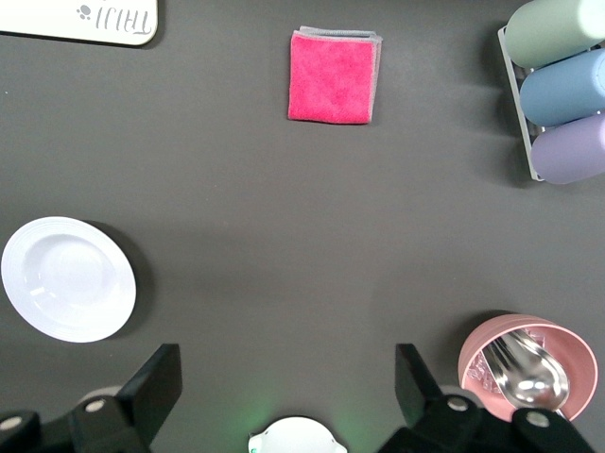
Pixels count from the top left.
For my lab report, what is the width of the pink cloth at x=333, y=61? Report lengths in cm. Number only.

12.2

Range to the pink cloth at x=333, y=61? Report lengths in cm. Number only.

50.5

